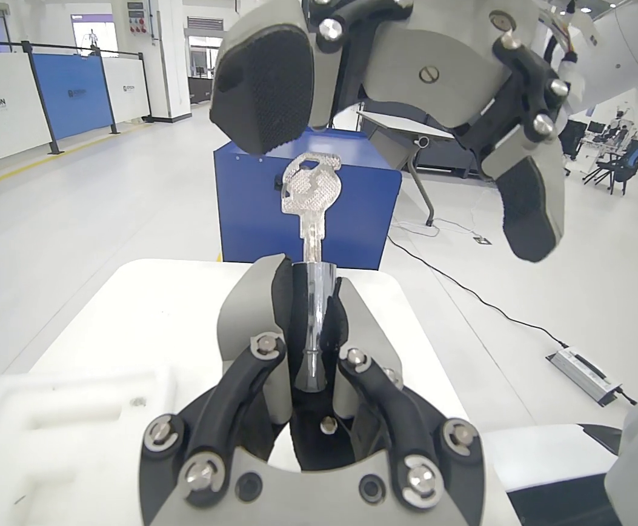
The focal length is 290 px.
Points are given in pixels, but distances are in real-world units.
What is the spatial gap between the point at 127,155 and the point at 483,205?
4.250m

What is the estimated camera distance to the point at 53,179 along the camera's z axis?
2.626m

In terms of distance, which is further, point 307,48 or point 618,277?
point 618,277

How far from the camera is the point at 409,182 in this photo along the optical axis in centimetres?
372.1

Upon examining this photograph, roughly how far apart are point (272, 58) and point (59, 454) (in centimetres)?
38.8

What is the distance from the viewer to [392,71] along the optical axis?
0.134m

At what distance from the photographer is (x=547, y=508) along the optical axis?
1.749 ft

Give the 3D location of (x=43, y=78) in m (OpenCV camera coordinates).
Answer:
(-3.116, -2.112, 3.081)

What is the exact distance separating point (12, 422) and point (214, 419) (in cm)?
39.2

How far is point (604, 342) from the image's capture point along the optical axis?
1.503 meters

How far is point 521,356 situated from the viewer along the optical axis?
134.0 centimetres

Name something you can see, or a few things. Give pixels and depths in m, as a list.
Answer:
- key (310,192): 0.131 m
- lock (315,317): 0.107 m

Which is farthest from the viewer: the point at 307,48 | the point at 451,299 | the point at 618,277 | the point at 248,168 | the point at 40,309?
the point at 618,277

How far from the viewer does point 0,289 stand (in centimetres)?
130.7

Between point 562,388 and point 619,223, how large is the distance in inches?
137.97

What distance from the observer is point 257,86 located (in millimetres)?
112

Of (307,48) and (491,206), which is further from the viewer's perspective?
(491,206)

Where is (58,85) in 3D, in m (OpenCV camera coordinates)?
(-3.128, -2.147, 3.306)
